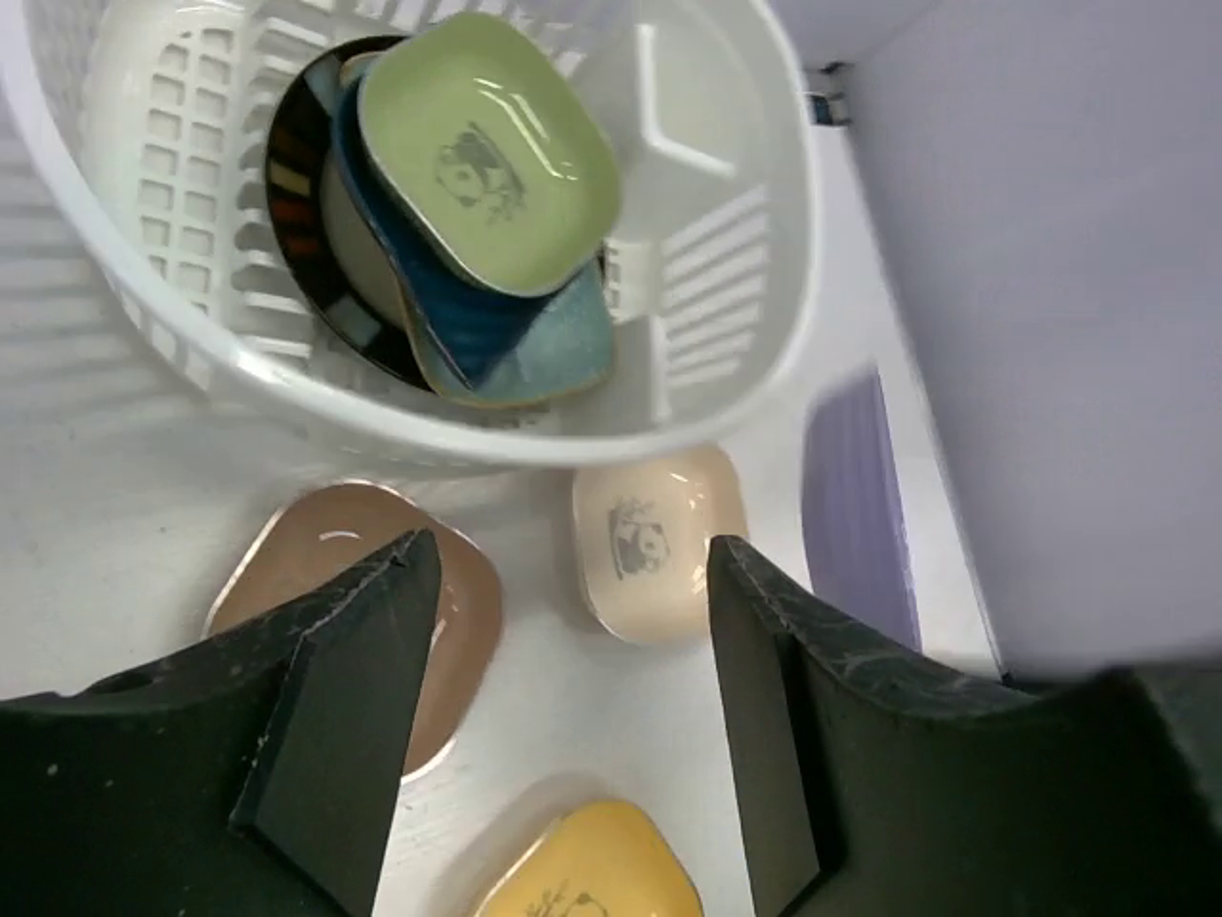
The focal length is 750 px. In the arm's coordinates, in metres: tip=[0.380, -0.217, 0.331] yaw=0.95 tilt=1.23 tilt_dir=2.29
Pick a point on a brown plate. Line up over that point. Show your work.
Brown plate: pixel (337, 524)
Going straight down, the gripper lands at: (274, 628)
Offset right in the picture ≈ 0.022 m
Offset up in the picture ≈ 0.057 m
Picture right, in the arm's axes = (cos(yaw), sin(yaw)) = (cos(0.95), sin(0.95)) = (0.582, 0.813)
Picture up, in the arm's axes = (-sin(yaw), cos(yaw)) = (-0.813, 0.582)
Move = offset right * picture right + offset up * picture up = 0.022 * (0.582, 0.813) + 0.057 * (-0.813, 0.582) = (-0.034, 0.051) m
Goal = tip + move = (0.380, -0.217) + (-0.034, 0.051) = (0.346, -0.166) m
Length of the move = sqrt((-0.034)^2 + 0.051^2) = 0.061 m
Lined up before moving (within 0.02 m)? 0.061 >= 0.02, so no
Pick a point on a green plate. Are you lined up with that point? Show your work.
Green plate: pixel (482, 138)
Going straight down, the gripper lands at: (274, 628)
Offset right in the picture ≈ 0.055 m
Offset up in the picture ≈ 0.258 m
Picture right, in the arm's axes = (cos(yaw), sin(yaw)) = (cos(0.95), sin(0.95)) = (0.582, 0.813)
Picture up, in the arm's axes = (-sin(yaw), cos(yaw)) = (-0.813, 0.582)
Move = offset right * picture right + offset up * picture up = 0.055 * (0.582, 0.813) + 0.258 * (-0.813, 0.582) = (-0.178, 0.195) m
Goal = tip + move = (0.380, -0.217) + (-0.178, 0.195) = (0.202, -0.022) m
Length of the move = sqrt((-0.178)^2 + 0.195^2) = 0.264 m
Lined up (within 0.02 m)? 0.264 >= 0.02, so no
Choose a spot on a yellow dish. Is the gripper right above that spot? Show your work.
Yellow dish: pixel (600, 864)
Going straight down, the gripper lands at: (274, 628)
Offset right in the picture ≈ 0.209 m
Offset up in the picture ≈ -0.138 m
Picture right, in the arm's axes = (cos(yaw), sin(yaw)) = (cos(0.95), sin(0.95)) = (0.582, 0.813)
Picture up, in the arm's axes = (-sin(yaw), cos(yaw)) = (-0.813, 0.582)
Move = offset right * picture right + offset up * picture up = 0.209 * (0.582, 0.813) + (-0.138) * (-0.813, 0.582) = (0.234, 0.090) m
Goal = tip + move = (0.380, -0.217) + (0.234, 0.090) = (0.614, -0.127) m
Length of the move = sqrt(0.234^2 + 0.090^2) = 0.251 m
Lined up (within 0.02 m)? 0.251 >= 0.02, so no
